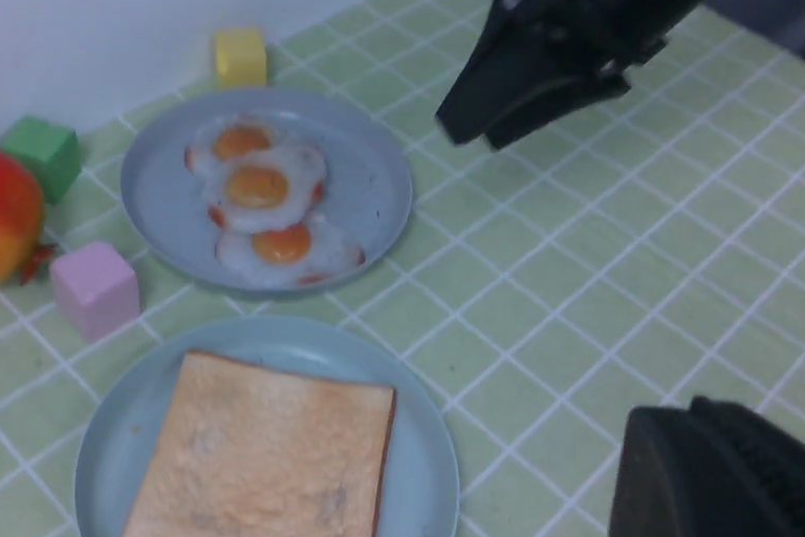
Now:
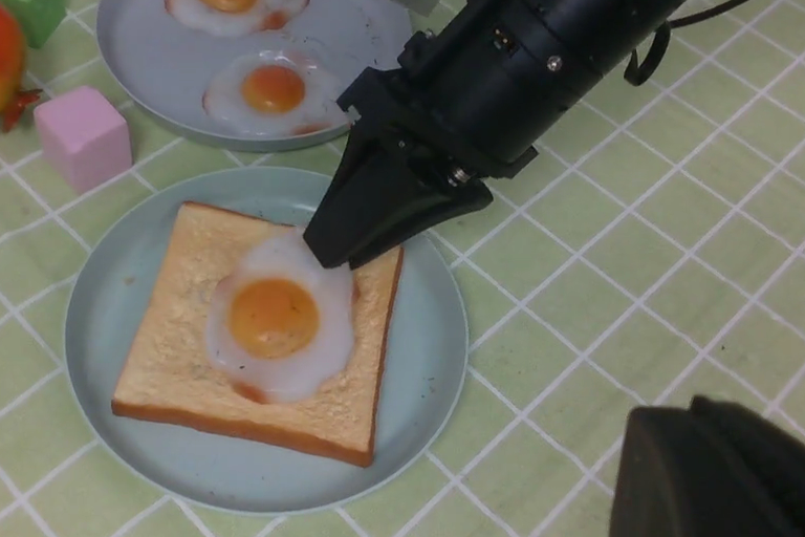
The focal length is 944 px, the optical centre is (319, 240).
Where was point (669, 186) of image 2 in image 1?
[649, 331]
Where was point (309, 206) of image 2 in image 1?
[307, 352]
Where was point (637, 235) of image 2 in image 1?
[618, 379]
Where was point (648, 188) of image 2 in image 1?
[629, 333]
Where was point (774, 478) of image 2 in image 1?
on the gripper
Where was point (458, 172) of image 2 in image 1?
moved
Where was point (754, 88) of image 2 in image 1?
[726, 236]
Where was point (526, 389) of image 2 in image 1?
[517, 536]
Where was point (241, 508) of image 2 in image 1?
out of view
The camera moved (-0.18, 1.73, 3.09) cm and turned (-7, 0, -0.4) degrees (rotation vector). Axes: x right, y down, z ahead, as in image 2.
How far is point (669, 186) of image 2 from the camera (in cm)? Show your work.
Match in image 1: (649, 331)
Lens distortion: small
With the camera's turn undone = (649, 331) rotated by (7, 0, 0.4) degrees = (647, 218)
Parallax in y = 218 − 186 = 32 px
Pixels from centre = 218 − 240 = -22 px
Depth = (focal length × move down − pixels from centre × move ahead) ÷ parallax = (944 × 1.73 − (-22) × 3.09) ÷ 32 = (1633.12 − (-67.98)) ÷ 32 = 1701.1 ÷ 32 = 53.2 cm
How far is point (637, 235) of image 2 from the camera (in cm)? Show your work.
Match in image 1: (618, 379)
Lens distortion: small
With the camera's turn undone = (618, 379) rotated by (7, 0, 0.4) degrees = (614, 265)
Parallax in y = 265 − 235 = 30 px
Pixels from centre = 265 − 240 = 25 px
Depth = (focal length × move down − pixels from centre × move ahead) ÷ parallax = (944 × 1.73 − 25 × 3.09) ÷ 30 = (1633.12 − 77.25) ÷ 30 = 1555.87 ÷ 30 = 51.9 cm
